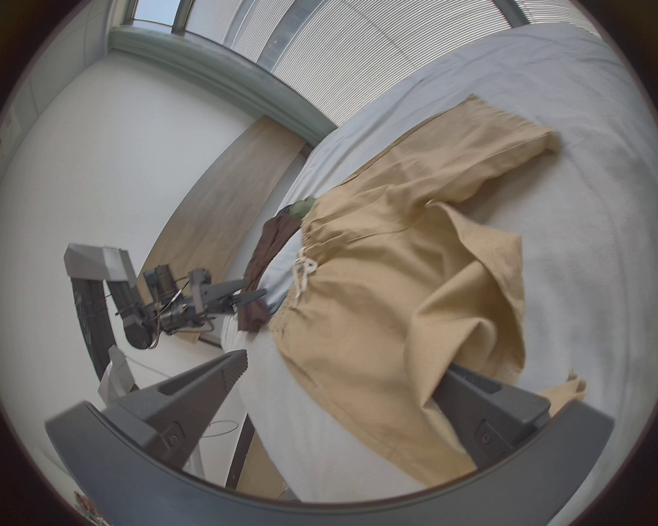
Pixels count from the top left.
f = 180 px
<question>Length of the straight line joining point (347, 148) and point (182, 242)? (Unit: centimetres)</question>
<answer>about 86.0 centimetres</answer>
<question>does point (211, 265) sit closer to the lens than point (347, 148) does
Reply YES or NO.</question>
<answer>NO</answer>
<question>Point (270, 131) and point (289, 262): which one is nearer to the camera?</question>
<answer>point (289, 262)</answer>
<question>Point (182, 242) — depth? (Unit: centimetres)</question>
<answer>about 72.5 centimetres</answer>
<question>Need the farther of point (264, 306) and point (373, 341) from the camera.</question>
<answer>point (264, 306)</answer>
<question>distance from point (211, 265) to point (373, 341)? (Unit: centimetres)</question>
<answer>about 88.3 centimetres</answer>
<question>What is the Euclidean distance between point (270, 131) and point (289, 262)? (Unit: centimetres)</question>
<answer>about 117.7 centimetres</answer>
